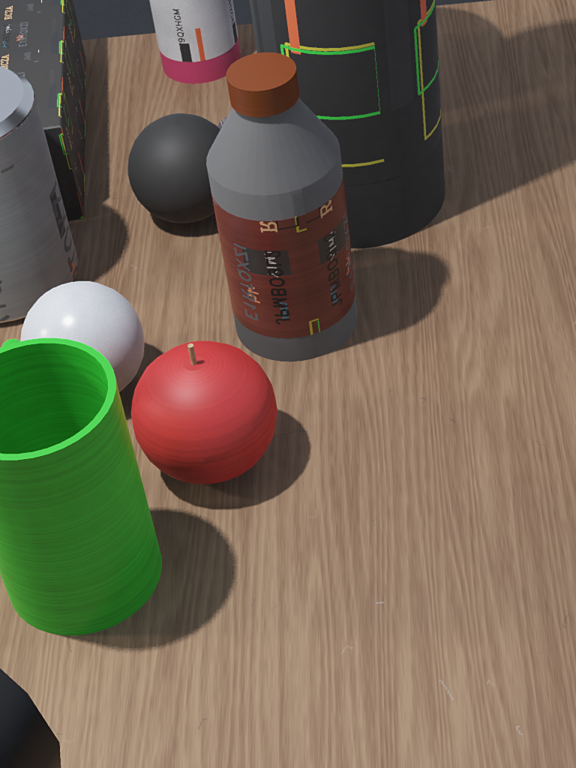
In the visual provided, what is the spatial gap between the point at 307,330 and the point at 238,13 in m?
1.873

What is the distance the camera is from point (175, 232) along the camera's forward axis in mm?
812

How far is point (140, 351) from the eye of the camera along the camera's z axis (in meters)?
0.706

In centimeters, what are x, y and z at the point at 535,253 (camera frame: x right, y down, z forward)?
(12.3, -6.5, 76.7)

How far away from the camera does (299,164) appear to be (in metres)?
0.662

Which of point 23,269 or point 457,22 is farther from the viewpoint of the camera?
point 457,22

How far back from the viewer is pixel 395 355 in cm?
72.4

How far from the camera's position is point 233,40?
91.1cm

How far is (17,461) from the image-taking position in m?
0.555

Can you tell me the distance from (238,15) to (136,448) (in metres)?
1.901

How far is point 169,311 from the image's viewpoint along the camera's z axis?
2.513 feet

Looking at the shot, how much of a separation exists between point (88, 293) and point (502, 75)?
317 millimetres

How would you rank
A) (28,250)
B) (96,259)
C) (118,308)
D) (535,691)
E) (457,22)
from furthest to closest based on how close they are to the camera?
(457,22) > (96,259) > (28,250) > (118,308) > (535,691)

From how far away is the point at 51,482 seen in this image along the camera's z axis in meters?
0.564

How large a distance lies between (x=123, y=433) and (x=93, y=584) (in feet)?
0.213

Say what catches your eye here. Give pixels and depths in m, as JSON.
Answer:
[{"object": "bottle", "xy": [281, 216], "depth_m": 0.670}]

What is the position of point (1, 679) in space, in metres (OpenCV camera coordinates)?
(-0.068, 0.070, 0.368)

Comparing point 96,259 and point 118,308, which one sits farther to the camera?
point 96,259
